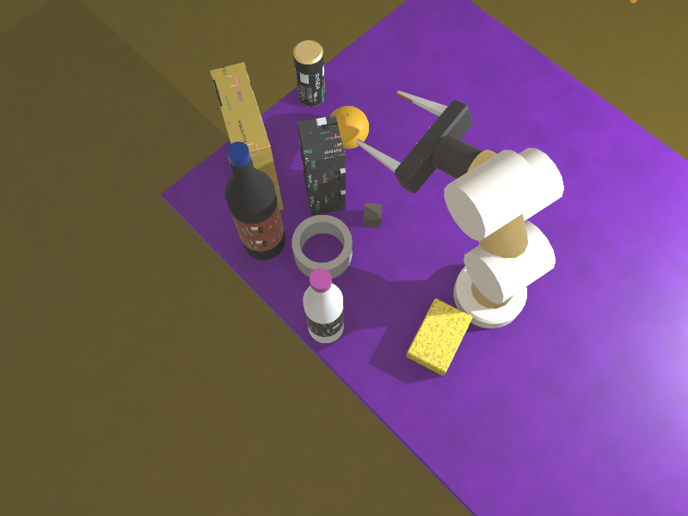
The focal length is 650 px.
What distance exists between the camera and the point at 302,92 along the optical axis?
1.22 m

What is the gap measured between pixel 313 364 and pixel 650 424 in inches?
39.88

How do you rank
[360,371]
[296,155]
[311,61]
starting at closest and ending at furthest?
[360,371] < [311,61] < [296,155]

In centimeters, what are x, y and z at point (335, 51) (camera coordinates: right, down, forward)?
(-2.9, -72.7, 228.4)

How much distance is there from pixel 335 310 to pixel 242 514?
39.46 inches

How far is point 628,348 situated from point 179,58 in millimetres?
1807

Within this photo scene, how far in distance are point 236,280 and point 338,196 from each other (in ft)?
2.99

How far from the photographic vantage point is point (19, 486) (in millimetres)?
1745

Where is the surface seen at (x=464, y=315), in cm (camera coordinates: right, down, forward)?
(19.8, 9.4, 106.5)

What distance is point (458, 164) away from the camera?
0.99 metres

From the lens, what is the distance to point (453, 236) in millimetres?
1156

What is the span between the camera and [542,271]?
3.100 feet

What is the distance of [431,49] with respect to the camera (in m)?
1.31

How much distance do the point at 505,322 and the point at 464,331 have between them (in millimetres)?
70

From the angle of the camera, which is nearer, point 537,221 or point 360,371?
point 360,371

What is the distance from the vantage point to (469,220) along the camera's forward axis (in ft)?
2.92

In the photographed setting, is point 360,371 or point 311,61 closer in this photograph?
point 360,371

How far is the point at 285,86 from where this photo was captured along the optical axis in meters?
2.23

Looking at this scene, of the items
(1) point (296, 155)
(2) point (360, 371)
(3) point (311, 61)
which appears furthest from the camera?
(1) point (296, 155)

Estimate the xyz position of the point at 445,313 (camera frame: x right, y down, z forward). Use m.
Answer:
(0.166, 0.091, 1.066)

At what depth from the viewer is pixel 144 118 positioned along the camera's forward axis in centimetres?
218.4

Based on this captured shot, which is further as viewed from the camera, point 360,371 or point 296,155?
point 296,155

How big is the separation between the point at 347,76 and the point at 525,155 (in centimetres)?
47.7
